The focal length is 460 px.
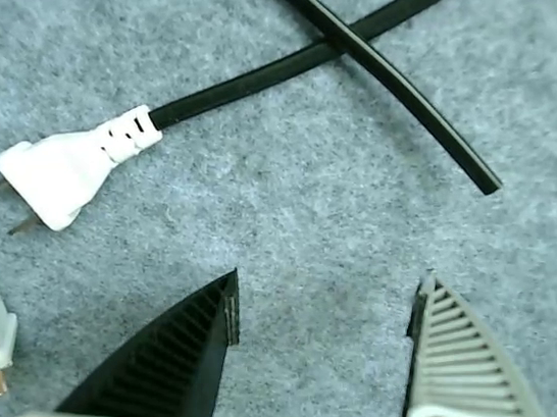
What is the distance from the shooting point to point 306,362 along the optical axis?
0.529 ft

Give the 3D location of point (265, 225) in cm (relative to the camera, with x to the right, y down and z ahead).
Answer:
(-0.4, 0.5, 13.3)

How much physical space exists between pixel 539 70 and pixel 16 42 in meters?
0.125

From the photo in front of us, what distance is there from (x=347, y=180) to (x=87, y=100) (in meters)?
0.071

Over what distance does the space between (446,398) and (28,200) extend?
0.104m

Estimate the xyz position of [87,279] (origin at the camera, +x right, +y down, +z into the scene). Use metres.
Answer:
(-0.060, 0.022, 0.143)

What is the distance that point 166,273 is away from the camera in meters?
0.142

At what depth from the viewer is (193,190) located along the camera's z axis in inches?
5.04

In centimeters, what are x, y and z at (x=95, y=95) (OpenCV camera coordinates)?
(-4.6, -2.8, 11.6)

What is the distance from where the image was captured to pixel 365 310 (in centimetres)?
15.0

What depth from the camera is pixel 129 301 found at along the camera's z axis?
5.80 inches

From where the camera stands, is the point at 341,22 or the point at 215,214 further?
the point at 215,214

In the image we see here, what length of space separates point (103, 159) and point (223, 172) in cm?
3.1

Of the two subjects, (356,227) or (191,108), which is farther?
(356,227)

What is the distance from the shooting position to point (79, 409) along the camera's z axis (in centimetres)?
7.8

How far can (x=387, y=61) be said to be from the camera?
4.11 inches

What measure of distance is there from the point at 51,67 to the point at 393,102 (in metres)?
0.084

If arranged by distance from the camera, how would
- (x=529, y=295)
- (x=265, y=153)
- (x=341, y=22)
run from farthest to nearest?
(x=529, y=295)
(x=265, y=153)
(x=341, y=22)

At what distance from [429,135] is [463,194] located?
0.069 ft

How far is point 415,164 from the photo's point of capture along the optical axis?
0.409ft

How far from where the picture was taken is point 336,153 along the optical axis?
0.123m

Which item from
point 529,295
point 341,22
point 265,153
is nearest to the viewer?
point 341,22
